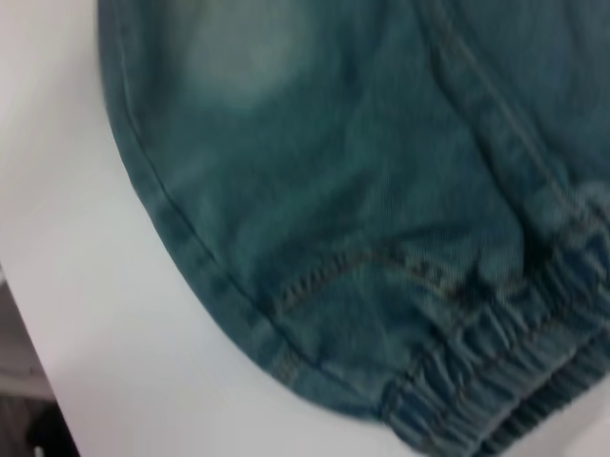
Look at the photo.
how far between the point at (279, 367) and the point at (141, 278)
Measure in centimetres. -> The Euclidean distance from the point at (279, 367) to the point at (141, 278) measures 11.4 centimeters.
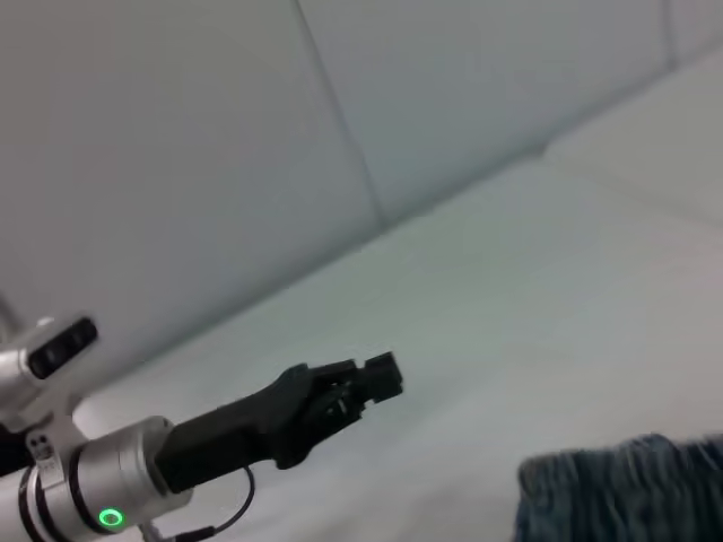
how far between the point at (246, 473) and the point at (325, 219)
Measure in centimetres. -> The Euclidean distance from the point at (246, 473) to the point at (325, 219) measures 34.4 centimeters.
